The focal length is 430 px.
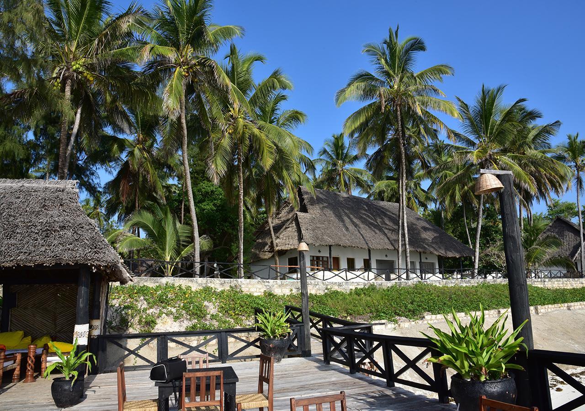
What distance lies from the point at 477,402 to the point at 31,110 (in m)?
17.7

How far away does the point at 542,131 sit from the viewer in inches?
1216

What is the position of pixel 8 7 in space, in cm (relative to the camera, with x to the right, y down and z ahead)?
(-843, -590, 1277)

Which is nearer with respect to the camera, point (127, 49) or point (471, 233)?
point (127, 49)

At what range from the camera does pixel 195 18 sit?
1819cm

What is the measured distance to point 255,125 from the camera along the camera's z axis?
20891 millimetres

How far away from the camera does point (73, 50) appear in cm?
1628

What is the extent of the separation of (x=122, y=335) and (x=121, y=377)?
4398mm

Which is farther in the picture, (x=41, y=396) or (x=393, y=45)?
(x=393, y=45)

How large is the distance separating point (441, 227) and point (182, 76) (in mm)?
28430

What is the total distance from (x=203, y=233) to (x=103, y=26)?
46.6 feet

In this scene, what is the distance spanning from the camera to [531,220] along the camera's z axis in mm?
37281

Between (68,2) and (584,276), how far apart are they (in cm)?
3603

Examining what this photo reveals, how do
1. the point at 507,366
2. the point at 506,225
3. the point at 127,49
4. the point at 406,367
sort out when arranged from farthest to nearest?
the point at 127,49 → the point at 406,367 → the point at 506,225 → the point at 507,366

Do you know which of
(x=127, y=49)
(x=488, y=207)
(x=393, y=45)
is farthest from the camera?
(x=488, y=207)

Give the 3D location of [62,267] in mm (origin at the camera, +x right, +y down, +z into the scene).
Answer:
(-4391, 1182, 8195)

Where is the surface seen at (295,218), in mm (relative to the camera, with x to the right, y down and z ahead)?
(171, 775, 24672)

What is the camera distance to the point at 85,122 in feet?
62.4

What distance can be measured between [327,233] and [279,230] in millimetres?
3098

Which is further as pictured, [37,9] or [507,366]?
[37,9]

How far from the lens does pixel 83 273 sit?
8.20 m

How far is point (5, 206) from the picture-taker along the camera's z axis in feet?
29.0

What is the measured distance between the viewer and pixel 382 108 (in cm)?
2309
